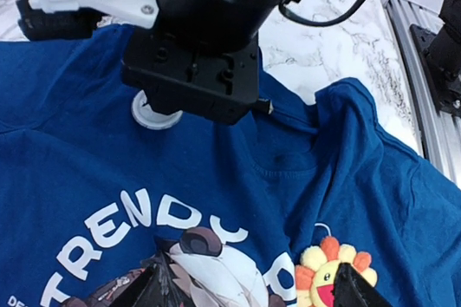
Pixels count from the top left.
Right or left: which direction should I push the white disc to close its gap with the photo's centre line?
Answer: right
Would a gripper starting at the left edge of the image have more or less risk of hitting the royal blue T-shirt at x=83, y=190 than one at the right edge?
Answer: more
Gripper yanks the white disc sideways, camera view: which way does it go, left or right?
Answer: right
